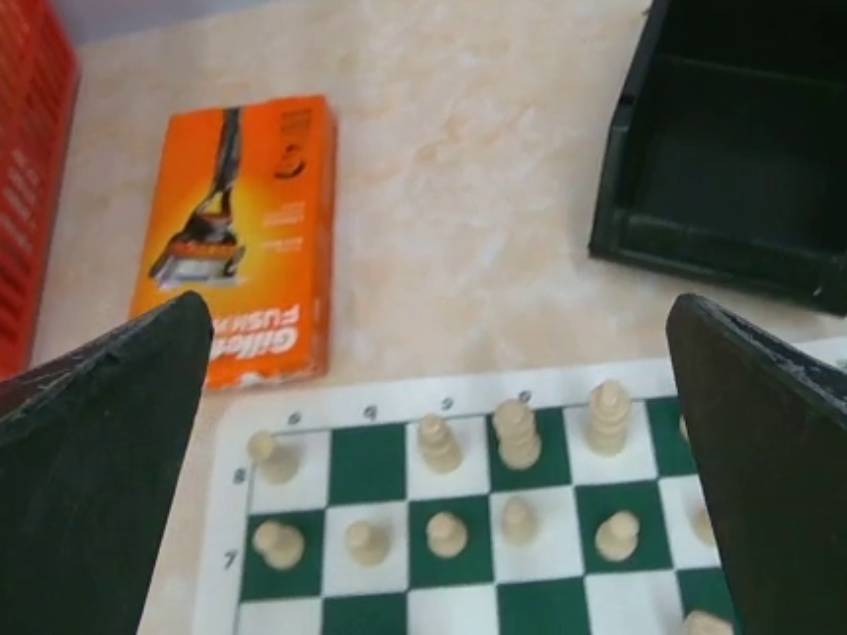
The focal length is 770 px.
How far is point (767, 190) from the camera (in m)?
0.41
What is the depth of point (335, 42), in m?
0.53
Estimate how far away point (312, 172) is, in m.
0.43
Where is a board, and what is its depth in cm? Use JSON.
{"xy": [558, 626], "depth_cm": 30.7}
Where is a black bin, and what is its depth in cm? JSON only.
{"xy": [755, 123], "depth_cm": 43.6}
